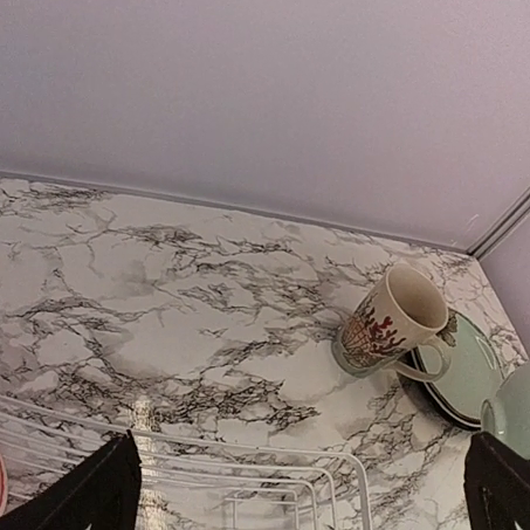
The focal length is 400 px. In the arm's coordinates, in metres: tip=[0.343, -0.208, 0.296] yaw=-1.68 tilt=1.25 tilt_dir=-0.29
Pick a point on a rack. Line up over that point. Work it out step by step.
Rack: pixel (200, 482)
Spot straight below the gripper: (152, 525)
Gap right in the picture ≈ 0.040 m
Gap up in the picture ≈ 0.049 m
Picture right, in the arm's axes = (cos(yaw), sin(yaw)) = (cos(-1.68), sin(-1.68)) = (-0.109, -0.994)
Picture up, in the arm's axes = (-sin(yaw), cos(yaw)) = (0.994, -0.109)
Move = gap right × picture right + gap up × picture up = 0.040 × (-0.109, -0.994) + 0.049 × (0.994, -0.109) = (0.044, -0.045) m
Target = tip + move = (0.343, -0.208) + (0.044, -0.045) = (0.387, -0.253) m
Distance to move = √(0.044² + (-0.045)²) = 0.063 m
Lined up already (within 0.02 m)? 0.063 ≥ 0.02, so no
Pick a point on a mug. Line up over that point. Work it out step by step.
Mug: pixel (390, 307)
Spot straight below the gripper: (152, 525)
Gap right in the picture ≈ 0.189 m
Gap up in the picture ≈ 0.222 m
Picture right, in the arm's axes = (cos(yaw), sin(yaw)) = (cos(-1.68), sin(-1.68)) = (-0.109, -0.994)
Picture up, in the arm's axes = (-sin(yaw), cos(yaw)) = (0.994, -0.109)
Move = gap right × picture right + gap up × picture up = 0.189 × (-0.109, -0.994) + 0.222 × (0.994, -0.109) = (0.200, -0.212) m
Target = tip + move = (0.343, -0.208) + (0.200, -0.212) = (0.543, -0.420) m
Distance to move = √(0.200² + (-0.212)²) = 0.291 m
Lined up already (within 0.02 m)? 0.291 ≥ 0.02, so no
